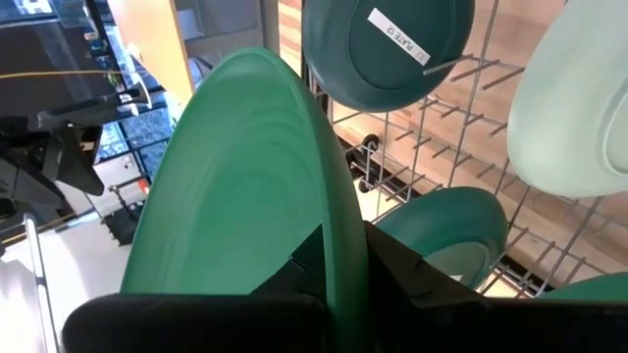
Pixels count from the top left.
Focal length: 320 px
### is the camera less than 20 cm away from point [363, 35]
nope

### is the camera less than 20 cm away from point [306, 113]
yep

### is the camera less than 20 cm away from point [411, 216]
nope

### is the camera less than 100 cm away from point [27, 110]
nope

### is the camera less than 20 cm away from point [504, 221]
nope

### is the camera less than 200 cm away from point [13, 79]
nope

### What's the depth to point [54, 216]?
400.5 cm

